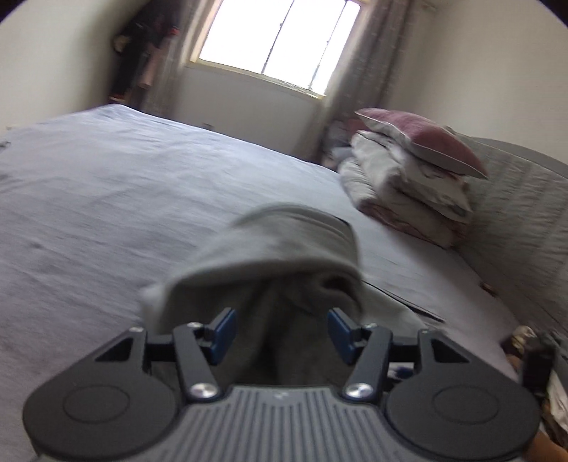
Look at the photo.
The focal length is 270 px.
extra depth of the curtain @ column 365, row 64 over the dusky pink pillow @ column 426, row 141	1.2 m
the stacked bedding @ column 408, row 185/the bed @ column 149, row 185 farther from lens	the stacked bedding
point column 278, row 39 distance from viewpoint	2.0 m
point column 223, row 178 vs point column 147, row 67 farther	point column 147, row 67
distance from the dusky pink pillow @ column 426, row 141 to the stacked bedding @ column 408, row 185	0.2 m
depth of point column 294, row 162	1.4 m
